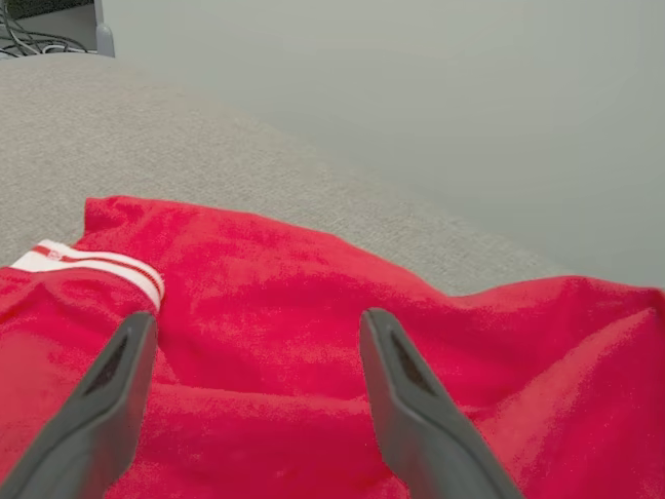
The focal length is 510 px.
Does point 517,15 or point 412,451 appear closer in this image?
point 412,451

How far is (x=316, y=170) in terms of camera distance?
0.382 metres

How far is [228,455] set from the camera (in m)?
0.147

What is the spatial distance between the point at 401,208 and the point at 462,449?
300 mm

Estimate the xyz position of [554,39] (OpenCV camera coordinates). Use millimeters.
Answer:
(207, -197, 513)

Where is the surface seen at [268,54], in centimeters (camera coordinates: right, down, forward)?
(-8.9, -27.2, 70.8)

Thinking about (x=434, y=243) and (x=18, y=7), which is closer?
(x=434, y=243)

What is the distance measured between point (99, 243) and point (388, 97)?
49.5cm

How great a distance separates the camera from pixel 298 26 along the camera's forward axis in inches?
26.03

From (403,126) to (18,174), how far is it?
460 mm

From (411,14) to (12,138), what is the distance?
0.435m

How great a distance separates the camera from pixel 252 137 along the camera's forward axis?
40.5 centimetres

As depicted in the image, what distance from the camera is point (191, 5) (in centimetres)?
75.0

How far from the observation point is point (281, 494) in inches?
5.85

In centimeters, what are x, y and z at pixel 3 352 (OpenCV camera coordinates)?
(-11.1, 3.6, 15.9)

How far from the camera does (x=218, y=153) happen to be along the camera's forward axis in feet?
1.195

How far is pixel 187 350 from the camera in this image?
0.182 metres

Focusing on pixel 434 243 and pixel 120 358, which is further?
pixel 434 243

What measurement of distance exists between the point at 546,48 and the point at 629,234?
0.658 ft

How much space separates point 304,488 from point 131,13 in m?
0.907

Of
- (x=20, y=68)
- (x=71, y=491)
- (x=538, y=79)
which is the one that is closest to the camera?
(x=71, y=491)

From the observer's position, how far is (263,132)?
0.417 meters

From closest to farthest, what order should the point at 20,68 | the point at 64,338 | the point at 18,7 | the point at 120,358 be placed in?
the point at 120,358, the point at 64,338, the point at 20,68, the point at 18,7
